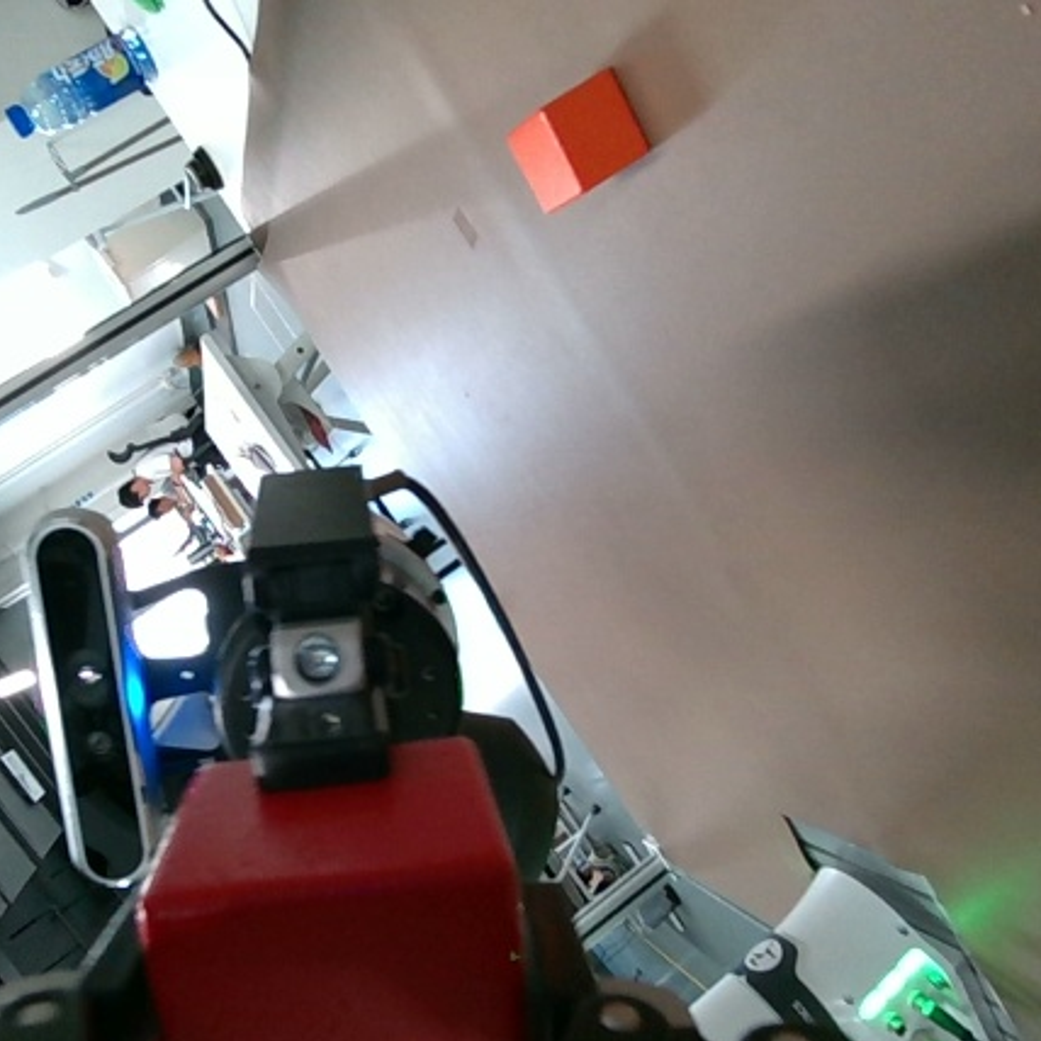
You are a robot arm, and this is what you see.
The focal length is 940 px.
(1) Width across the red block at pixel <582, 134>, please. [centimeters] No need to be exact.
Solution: 6 cm
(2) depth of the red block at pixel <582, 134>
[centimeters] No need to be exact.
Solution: 50 cm
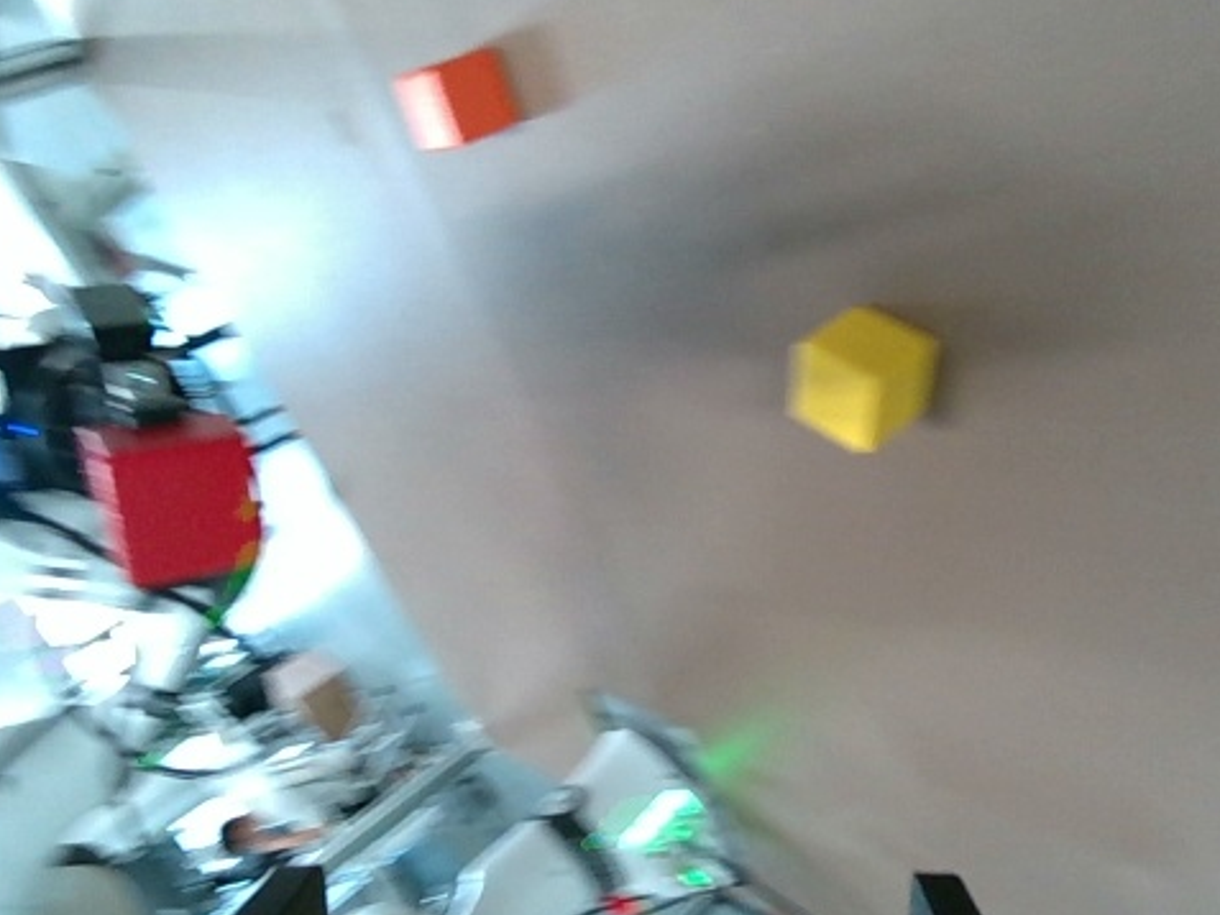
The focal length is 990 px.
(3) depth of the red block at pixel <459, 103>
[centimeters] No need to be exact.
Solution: 63 cm
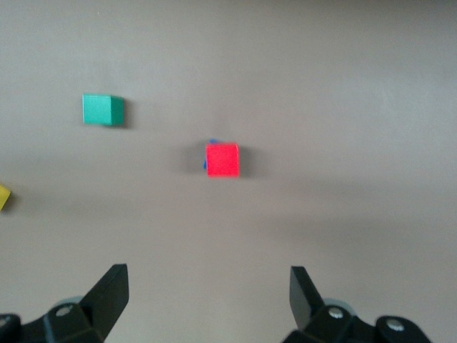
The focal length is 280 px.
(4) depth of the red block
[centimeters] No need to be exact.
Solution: 43 cm
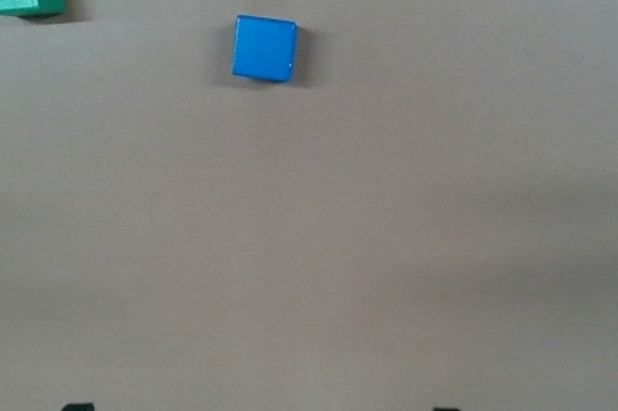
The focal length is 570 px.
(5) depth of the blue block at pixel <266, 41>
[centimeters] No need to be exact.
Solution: 48 cm
